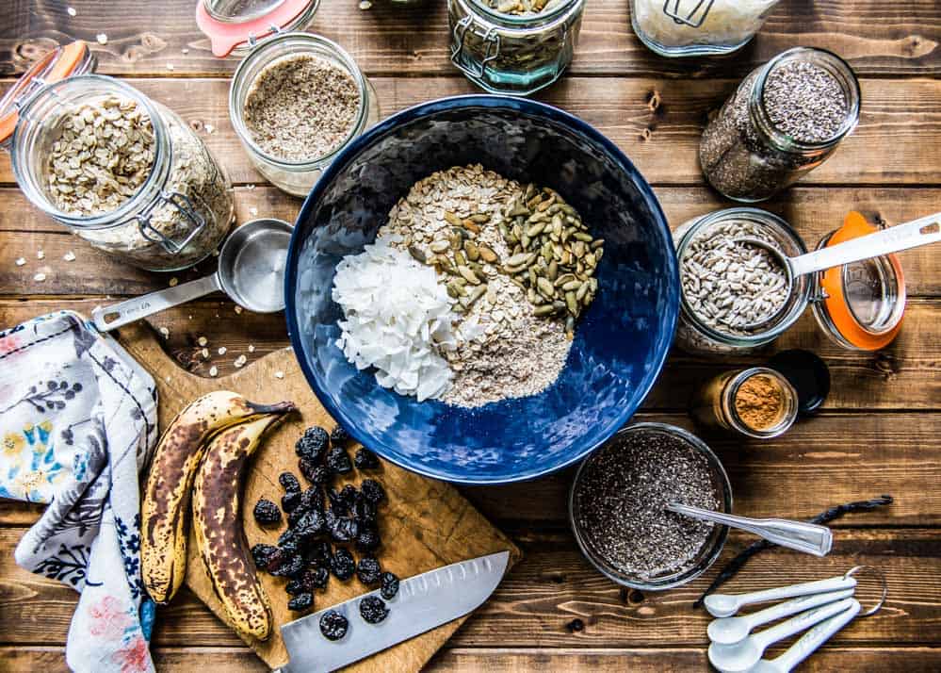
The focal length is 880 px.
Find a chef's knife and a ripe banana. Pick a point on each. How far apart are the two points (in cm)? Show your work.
Chef's knife: at (401, 619), depth ≈ 71.3 cm
Ripe banana: at (229, 527), depth ≈ 70.5 cm
Offset across the image ≈ 15.7 cm
Depth offset = 71.3 - 70.5 = 0.8 cm
Total distance = √(offset across the image² + depth offset²) = √(15.7² + 0.8²) = 15.7 cm
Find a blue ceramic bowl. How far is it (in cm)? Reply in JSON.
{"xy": [599, 333], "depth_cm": 68.0}
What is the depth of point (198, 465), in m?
0.724
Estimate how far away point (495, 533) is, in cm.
72.0
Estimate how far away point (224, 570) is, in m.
0.698
